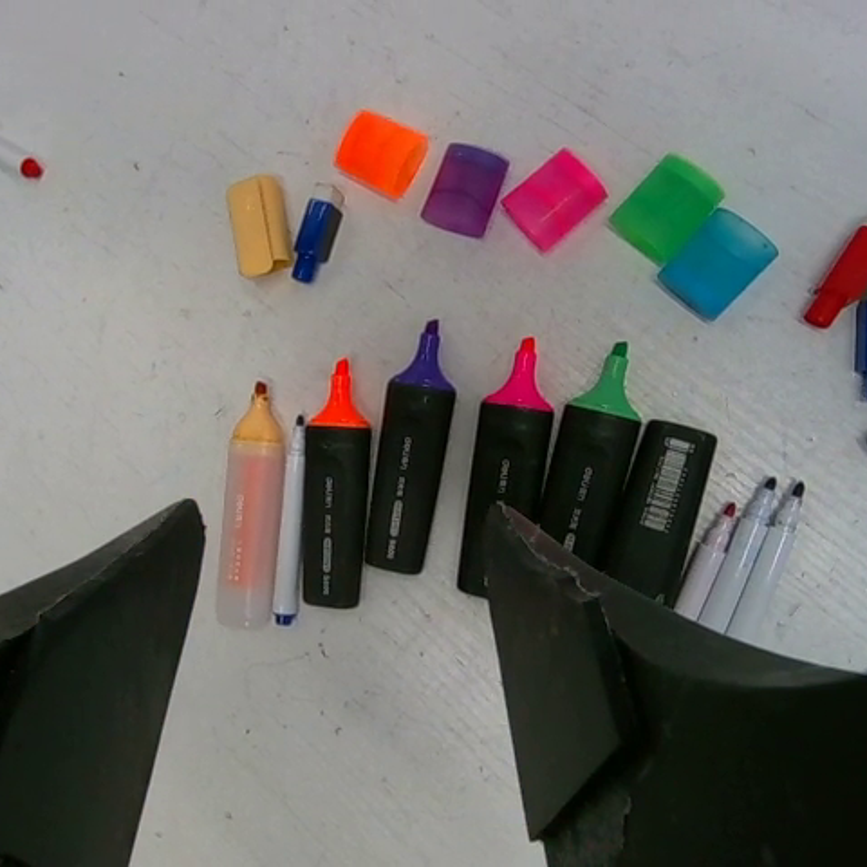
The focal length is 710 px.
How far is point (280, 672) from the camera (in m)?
0.302
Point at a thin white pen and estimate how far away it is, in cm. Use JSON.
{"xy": [770, 568], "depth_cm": 24.1}
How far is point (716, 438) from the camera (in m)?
0.248
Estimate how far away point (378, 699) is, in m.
0.289
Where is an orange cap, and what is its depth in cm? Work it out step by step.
Location: (380, 154)
Opposite edges: (346, 136), (415, 170)
Apparent span = sqrt((415 - 346)^2 + (170 - 136)^2) = 77 px
Real span ≈ 3.2 cm
Distance = focal length * real span / apparent span = 710 * 3.2 / 77 = 29.5 cm
